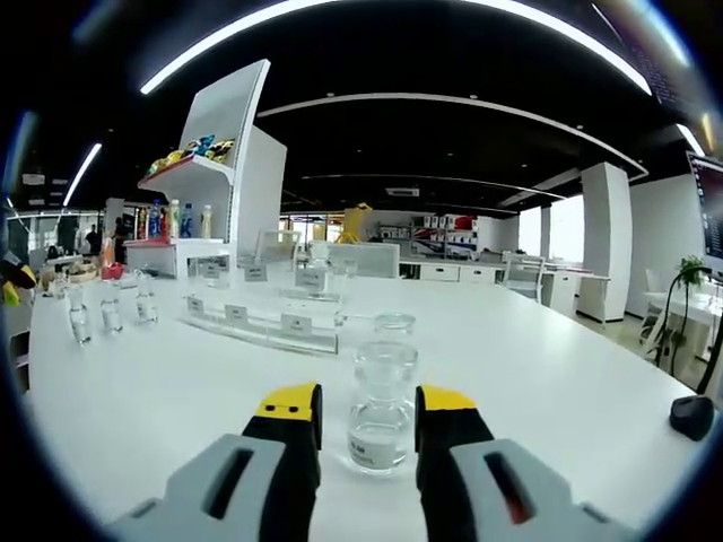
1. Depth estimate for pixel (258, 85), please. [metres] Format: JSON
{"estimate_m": 0.969}
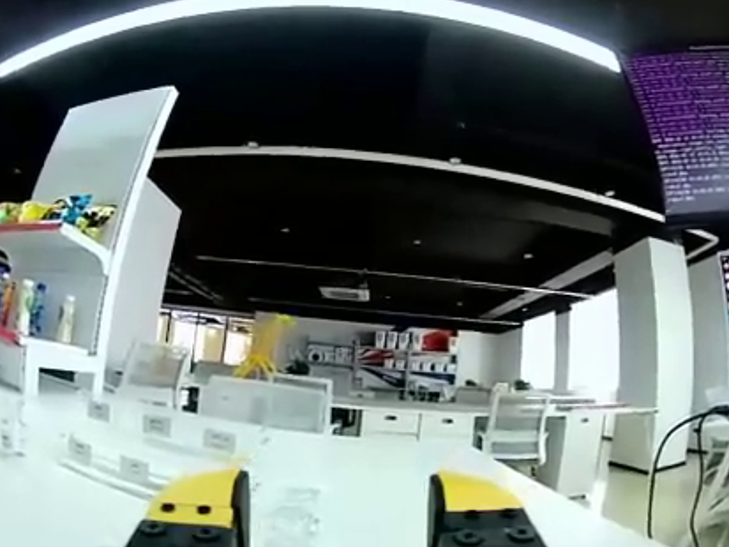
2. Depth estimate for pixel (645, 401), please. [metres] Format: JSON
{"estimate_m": 2.974}
